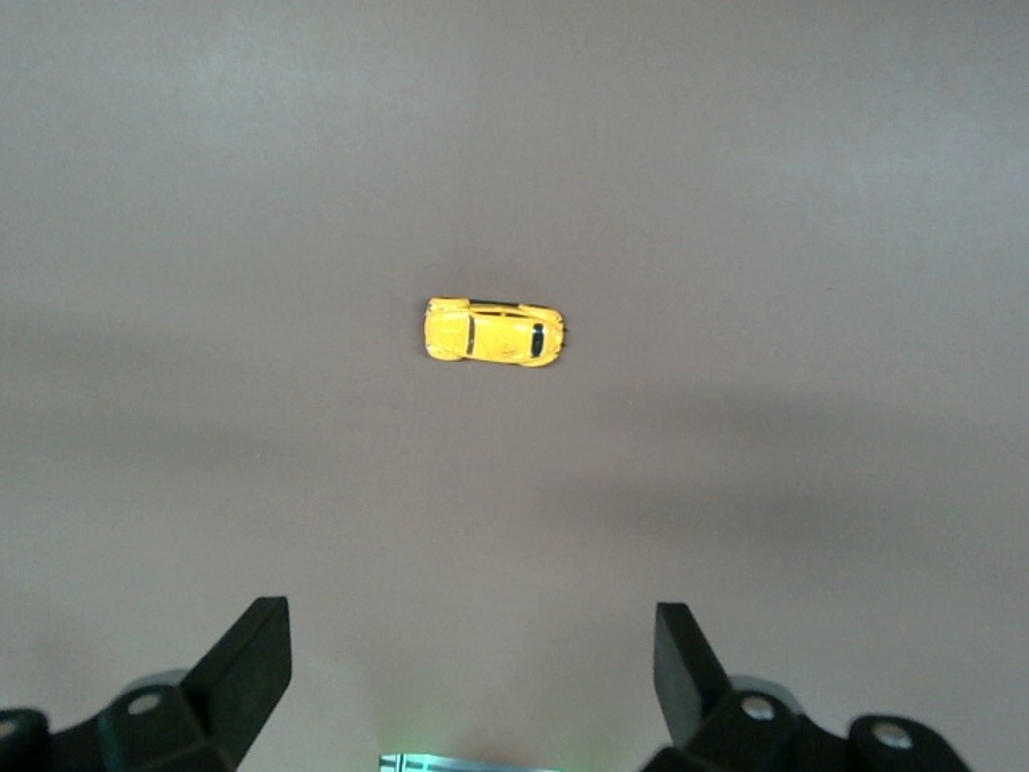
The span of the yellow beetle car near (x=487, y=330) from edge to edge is 5 centimeters.
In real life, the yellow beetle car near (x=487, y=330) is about 11 centimeters long.
